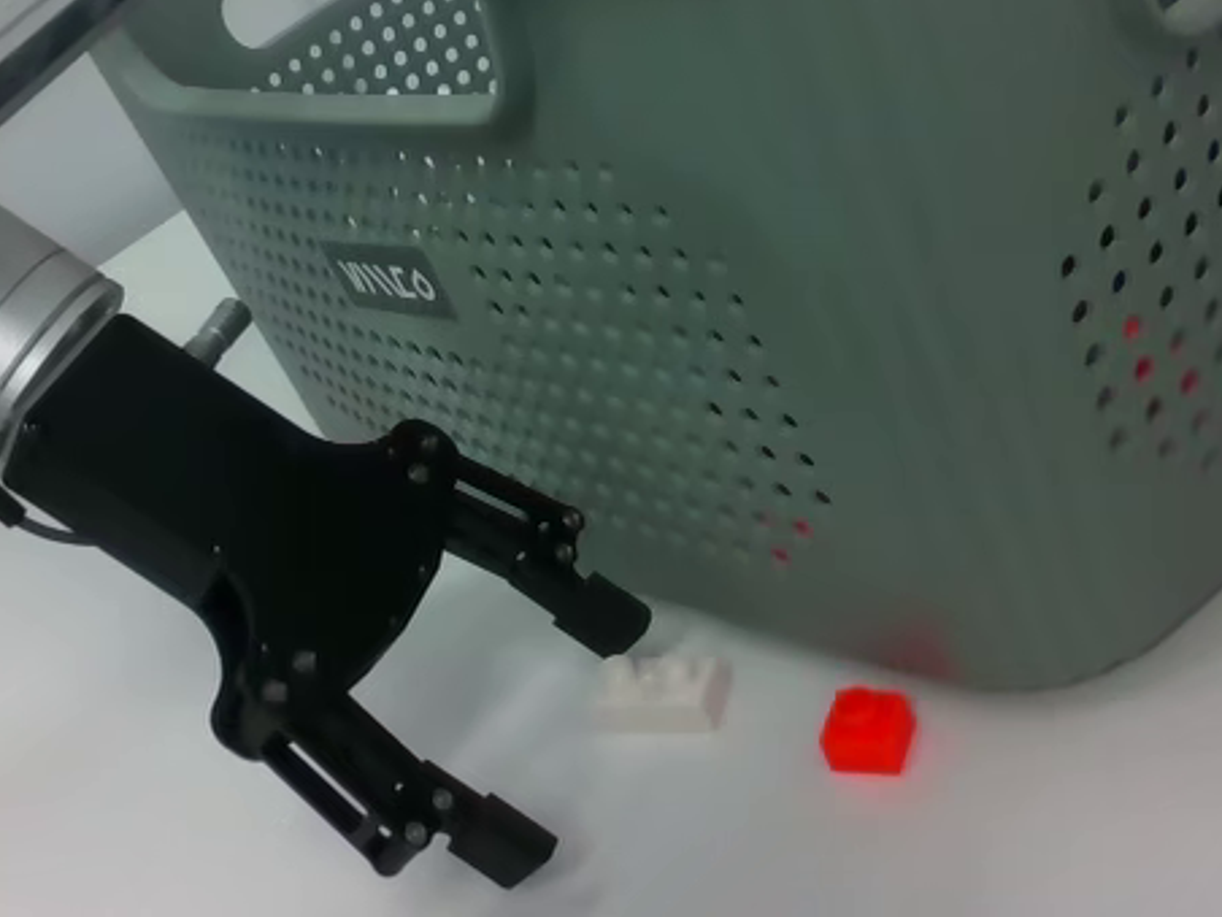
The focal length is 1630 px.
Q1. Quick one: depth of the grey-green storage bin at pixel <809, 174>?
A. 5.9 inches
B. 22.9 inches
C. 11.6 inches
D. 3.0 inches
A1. C

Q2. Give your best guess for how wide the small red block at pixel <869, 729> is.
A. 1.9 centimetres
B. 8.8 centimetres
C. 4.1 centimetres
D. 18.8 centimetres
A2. A

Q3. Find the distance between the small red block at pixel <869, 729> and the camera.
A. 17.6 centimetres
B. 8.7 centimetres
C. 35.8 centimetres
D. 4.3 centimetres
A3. C

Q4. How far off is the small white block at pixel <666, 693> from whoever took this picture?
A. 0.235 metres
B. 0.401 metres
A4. B

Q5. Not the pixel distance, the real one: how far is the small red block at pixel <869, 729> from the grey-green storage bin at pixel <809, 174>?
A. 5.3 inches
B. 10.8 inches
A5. A

